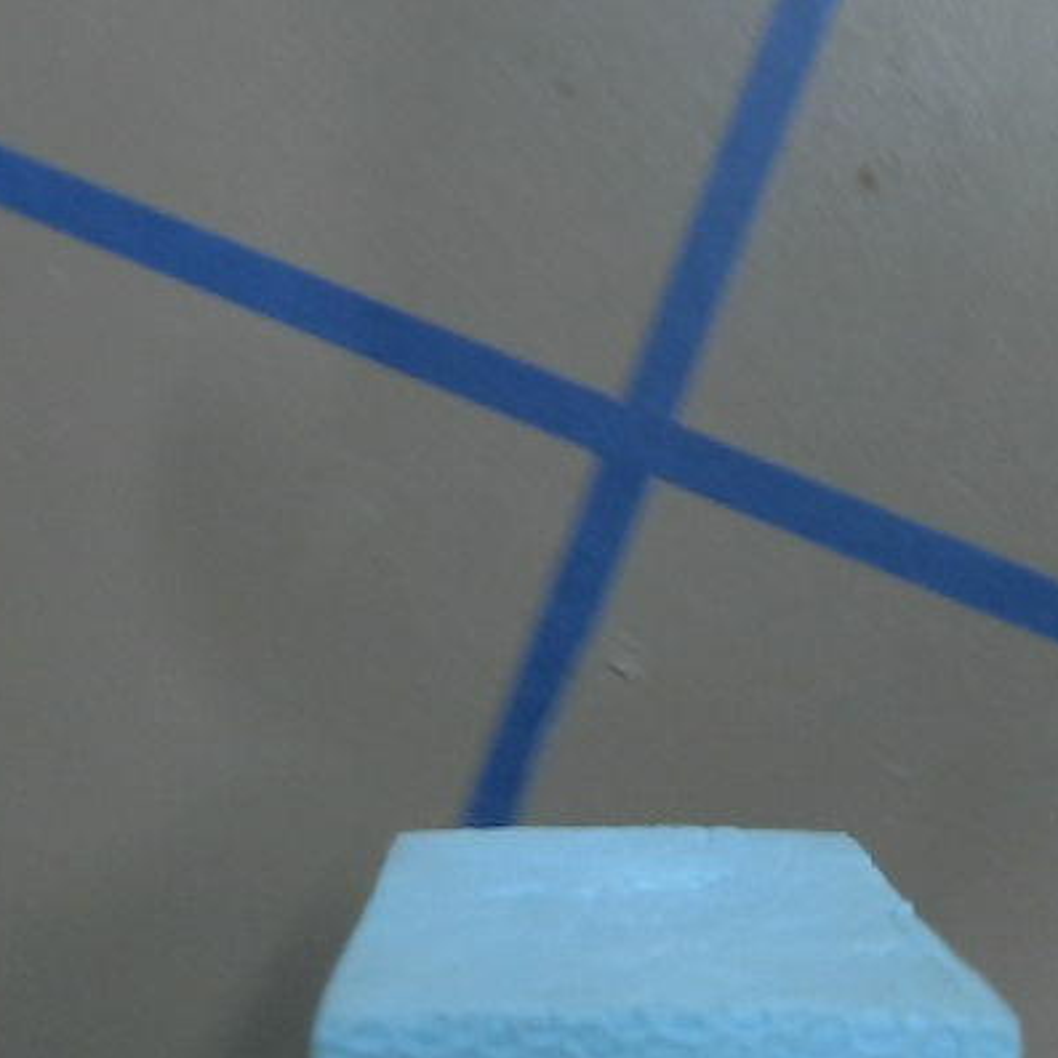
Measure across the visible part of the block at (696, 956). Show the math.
Actual span ≈ 5.1 cm
Edge pixels: (342, 956), (955, 956)
Span in pixels = 955 − 342 = 613 px
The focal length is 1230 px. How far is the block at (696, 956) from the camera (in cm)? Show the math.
Distance = focal length × actual span / span in pixels = 1230 × 5.1 / 613 = 10.2 cm
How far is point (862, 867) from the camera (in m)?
0.13
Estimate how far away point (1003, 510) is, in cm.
21.4
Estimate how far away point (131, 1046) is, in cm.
21.5
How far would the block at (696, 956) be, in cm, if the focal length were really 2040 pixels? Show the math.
Distance = focal length × actual span / span in pixels = 2040 × 5.1 / 613 = 17.0 cm
